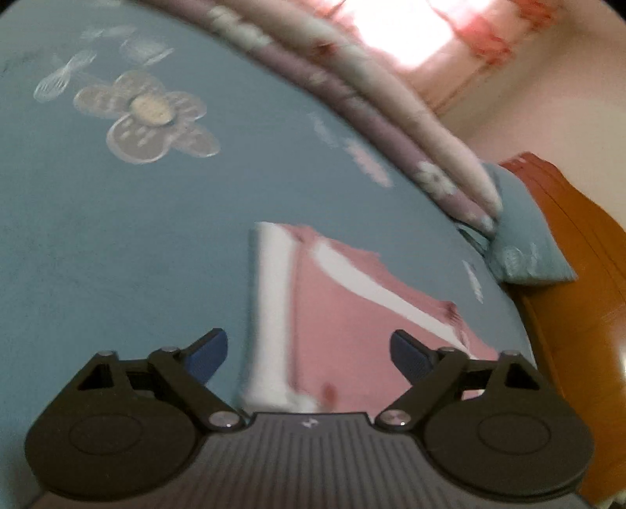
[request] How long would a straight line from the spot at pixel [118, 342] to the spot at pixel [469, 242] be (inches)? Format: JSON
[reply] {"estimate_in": 40.7}
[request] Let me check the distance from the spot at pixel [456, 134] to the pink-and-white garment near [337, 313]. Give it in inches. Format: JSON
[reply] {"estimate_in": 96.3}
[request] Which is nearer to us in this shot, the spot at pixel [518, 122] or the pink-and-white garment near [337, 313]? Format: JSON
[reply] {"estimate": "pink-and-white garment near [337, 313]"}
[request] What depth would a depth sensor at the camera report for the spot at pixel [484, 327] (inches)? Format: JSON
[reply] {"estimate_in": 20.8}
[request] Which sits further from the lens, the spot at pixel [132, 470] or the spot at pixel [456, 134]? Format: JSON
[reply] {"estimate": "spot at pixel [456, 134]"}
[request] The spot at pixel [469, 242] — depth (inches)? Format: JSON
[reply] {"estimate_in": 36.0}
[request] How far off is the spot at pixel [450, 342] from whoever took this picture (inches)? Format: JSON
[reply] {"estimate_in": 13.0}
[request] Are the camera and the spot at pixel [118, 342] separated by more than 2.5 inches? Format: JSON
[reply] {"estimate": true}
